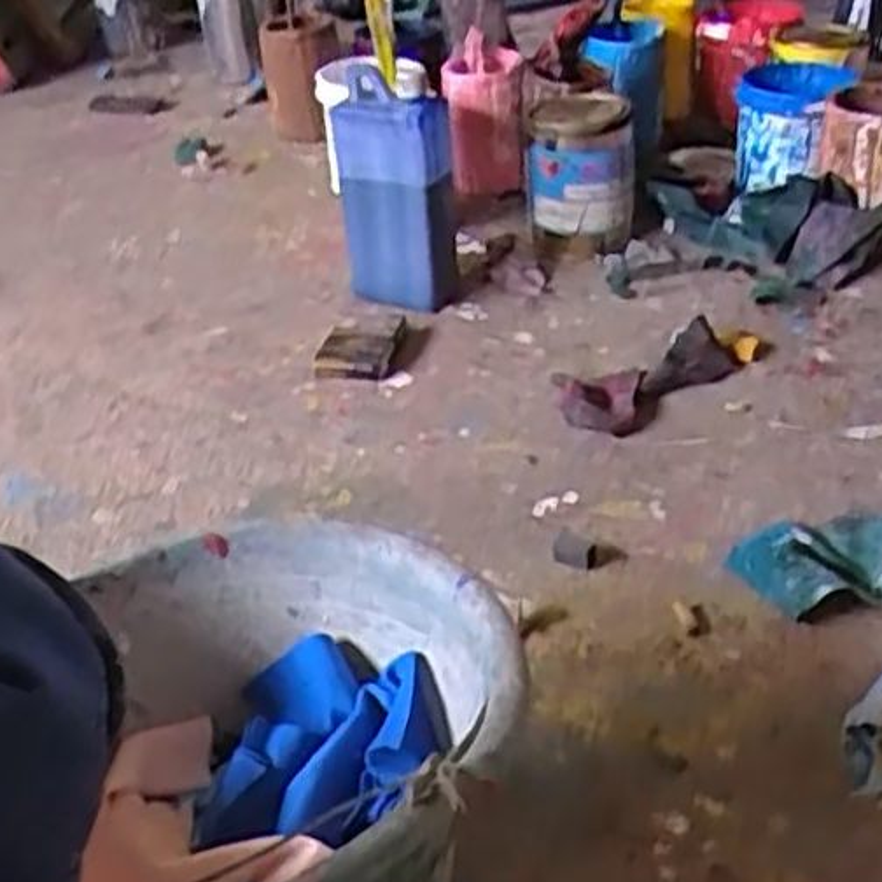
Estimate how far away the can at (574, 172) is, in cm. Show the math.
Edges: (596, 91), (597, 251)
True size ≈ 16.5 cm
Apparent size = √((597 − 596)² + (251 − 91)²) = 160 px
Focal length ≈ 1170 px
Depth = focal length × true size ÷ apparent size = 1170 × 16.5 ÷ 160 = 120.7 cm
